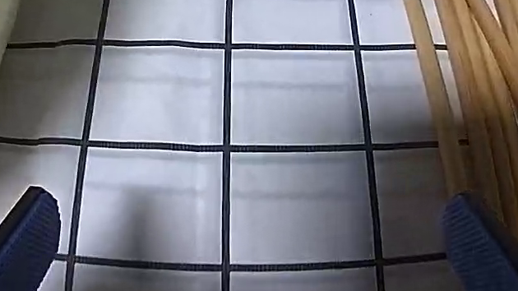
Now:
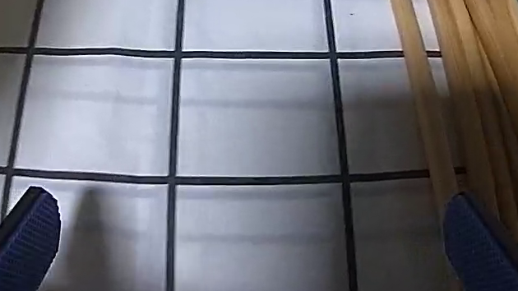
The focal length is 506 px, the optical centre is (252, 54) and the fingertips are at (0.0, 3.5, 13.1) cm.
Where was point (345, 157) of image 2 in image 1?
[369, 129]
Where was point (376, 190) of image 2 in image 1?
[395, 156]
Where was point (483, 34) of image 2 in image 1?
[486, 31]
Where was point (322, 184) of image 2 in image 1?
[350, 151]
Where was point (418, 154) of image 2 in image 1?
[429, 128]
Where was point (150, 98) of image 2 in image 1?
[206, 81]
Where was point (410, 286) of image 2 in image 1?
[425, 236]
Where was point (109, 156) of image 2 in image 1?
[172, 129]
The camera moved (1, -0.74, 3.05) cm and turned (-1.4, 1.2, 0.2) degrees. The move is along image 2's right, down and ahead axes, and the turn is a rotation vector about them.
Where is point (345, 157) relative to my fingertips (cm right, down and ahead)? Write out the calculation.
Same point in image 1: (369, 129)
Lens distortion: small
Without the rotation = (369, 129) rotated by (1.4, -1.2, -0.2) degrees = (358, 116)
Disparity in y = 116 - 157 = -41 px
Pixels from centre = 116 - 54 = 62 px
Depth = (focal length * move down - pixels from centre * move ahead) / disparity = (506 * (-0.74) - 62 * 3.05) / (-41) = (-374.44 - 189.1) / (-41) = -563.54 / (-41) = 13.7 cm
Right of the camera = (x - centre x) * depth / focal length = (345 - 252) * 13.7 / 506 = 2.5 cm
Down from the camera = (y - centre y) * depth / focal length = (157 - 54) * 13.7 / 506 = 2.8 cm
Offset = (right, down, depth) - fingertips = (2.5, 2.8, 13.7) - (0.0, 3.5, 13.1) = (2.5, -0.7, 0.6) cm
Between the fingers? maybe
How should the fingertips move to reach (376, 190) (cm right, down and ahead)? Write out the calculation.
Same point in image 1: (395, 156)
Lens distortion: small
Without the rotation = (395, 156) rotated by (1.4, -1.2, -0.2) degrees = (383, 142)
Disparity in y = 142 - 190 = -48 px
Pixels from centre = 142 - 54 = 88 px
Depth = (focal length * move down - pixels from centre * move ahead) / disparity = (506 * (-0.74) - 88 * 3.05) / (-48) = (-374.44 - 268.4) / (-48) = -642.84 / (-48) = 13.4 cm
Right of the camera ~ 3.5 cm
Down from the camera ~ 3.8 cm
Offset = (right, down, depth) - fingertips = (3.5, 3.8, 13.4) - (0.0, 3.5, 13.1) = (3.5, 0.3, 0.3) cm
Between the fingers? maybe
